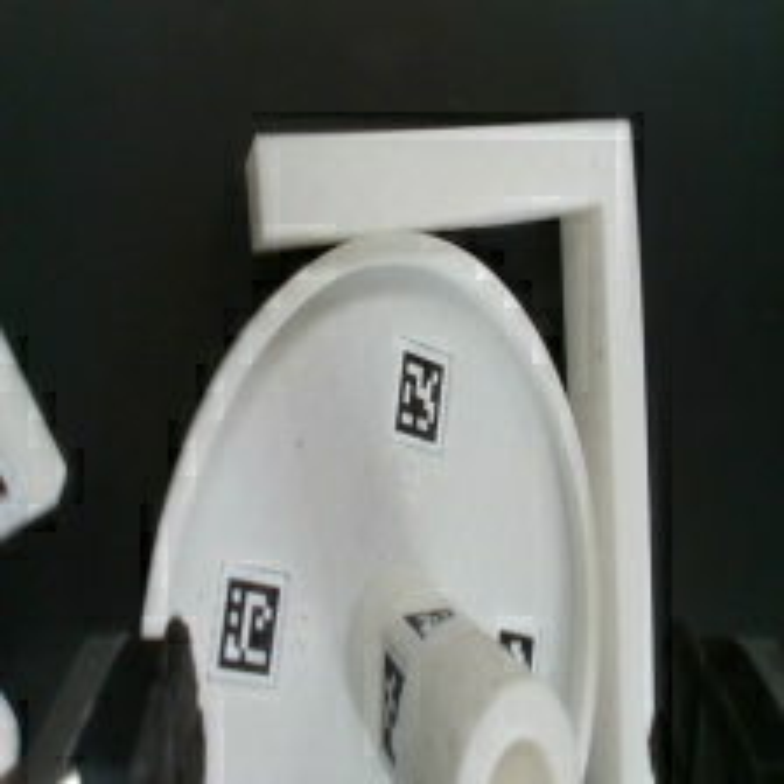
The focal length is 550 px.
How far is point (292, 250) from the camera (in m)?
0.225
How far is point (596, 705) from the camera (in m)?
0.261
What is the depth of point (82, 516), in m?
0.198
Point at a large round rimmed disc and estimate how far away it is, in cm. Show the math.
Location: (393, 400)
Opposite edges: (161, 519), (587, 499)
Apparent size = √((587 - 161)² + (519 - 499)²) = 426 px
True size ≈ 18.1 cm
Depth = focal length × true size / apparent size = 550 × 18.1 / 426 = 23.4 cm
